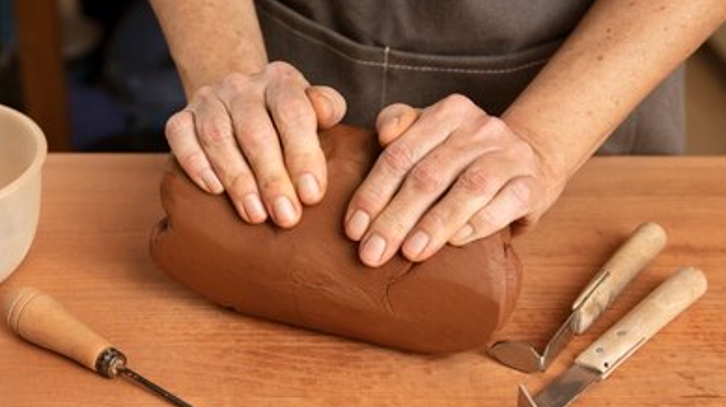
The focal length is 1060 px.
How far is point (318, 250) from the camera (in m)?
0.886
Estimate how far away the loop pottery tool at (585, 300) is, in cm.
93.3
